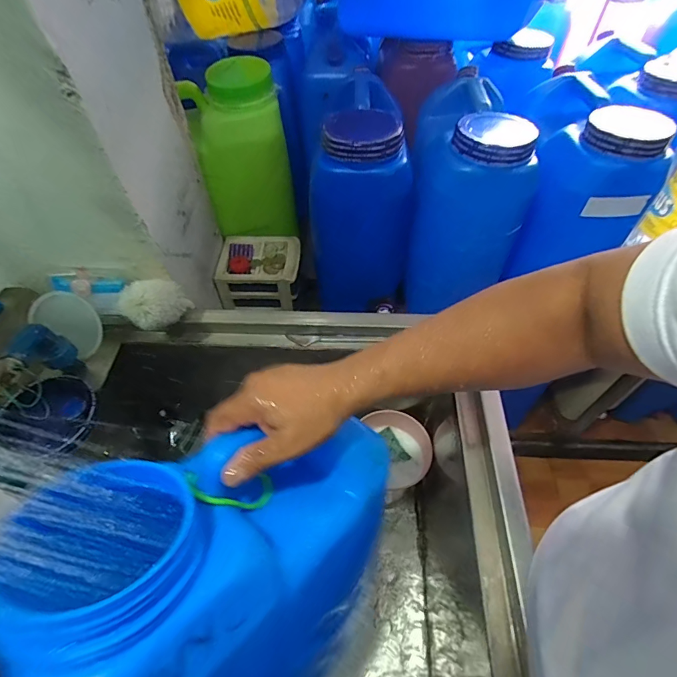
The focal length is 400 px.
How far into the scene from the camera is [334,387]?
1.092ft

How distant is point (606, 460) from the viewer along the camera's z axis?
1.296m

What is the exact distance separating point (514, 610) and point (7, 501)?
1.828 ft

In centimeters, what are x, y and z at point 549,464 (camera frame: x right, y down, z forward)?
(66.7, 40.0, 127.1)

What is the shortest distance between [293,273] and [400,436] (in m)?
0.388

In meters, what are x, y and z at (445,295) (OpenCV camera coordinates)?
(0.214, -0.086, 0.804)

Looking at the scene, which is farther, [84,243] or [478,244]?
[478,244]

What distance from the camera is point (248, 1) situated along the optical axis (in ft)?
2.552

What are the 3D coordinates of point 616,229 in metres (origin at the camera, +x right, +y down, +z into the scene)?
(0.473, -0.185, 0.683)

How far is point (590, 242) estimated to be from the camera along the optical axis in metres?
0.706

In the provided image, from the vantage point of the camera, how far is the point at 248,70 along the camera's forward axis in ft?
2.374

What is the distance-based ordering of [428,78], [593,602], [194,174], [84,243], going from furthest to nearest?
[428,78], [194,174], [84,243], [593,602]

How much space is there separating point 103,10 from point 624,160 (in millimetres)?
708

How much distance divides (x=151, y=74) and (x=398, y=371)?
1.787 ft

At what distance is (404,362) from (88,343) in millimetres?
527

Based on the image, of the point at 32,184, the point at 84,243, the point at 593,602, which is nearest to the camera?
the point at 593,602

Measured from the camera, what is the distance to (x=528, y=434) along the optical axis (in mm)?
1358

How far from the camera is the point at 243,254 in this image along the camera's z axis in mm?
834

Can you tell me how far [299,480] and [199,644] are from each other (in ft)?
0.479

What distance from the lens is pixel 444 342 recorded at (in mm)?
328

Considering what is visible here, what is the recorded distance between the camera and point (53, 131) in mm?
437

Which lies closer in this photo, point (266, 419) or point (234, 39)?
point (266, 419)

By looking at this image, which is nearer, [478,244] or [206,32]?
[478,244]
